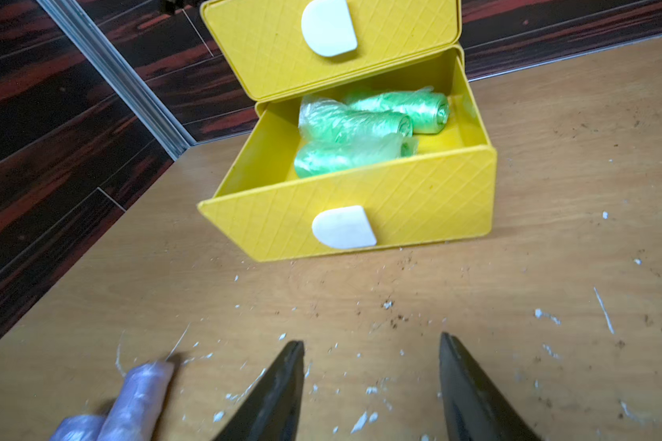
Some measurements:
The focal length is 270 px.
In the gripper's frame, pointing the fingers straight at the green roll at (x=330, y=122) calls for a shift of 3.6cm to the left and 3.7cm up.
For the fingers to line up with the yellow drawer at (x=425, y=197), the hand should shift 3.4cm to the right.
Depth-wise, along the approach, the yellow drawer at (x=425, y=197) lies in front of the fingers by 8.0cm.
